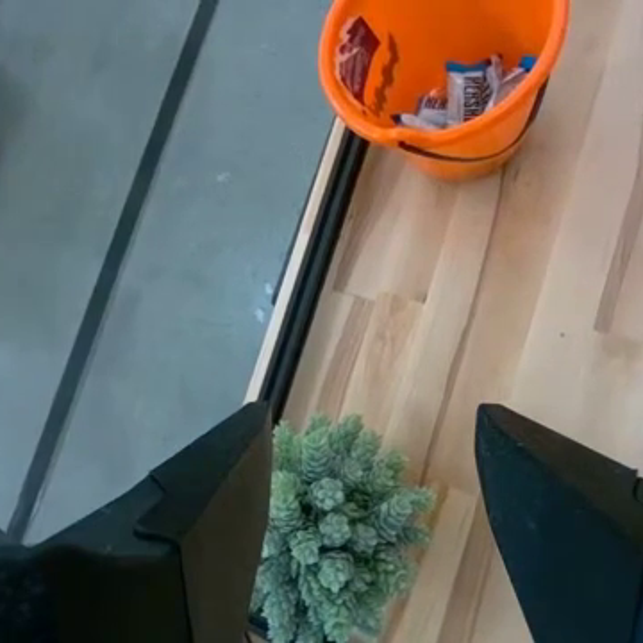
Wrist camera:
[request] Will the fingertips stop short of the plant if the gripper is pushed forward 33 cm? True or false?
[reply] False
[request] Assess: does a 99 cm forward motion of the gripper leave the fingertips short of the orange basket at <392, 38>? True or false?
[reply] False
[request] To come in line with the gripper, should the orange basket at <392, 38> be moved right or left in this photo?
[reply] left
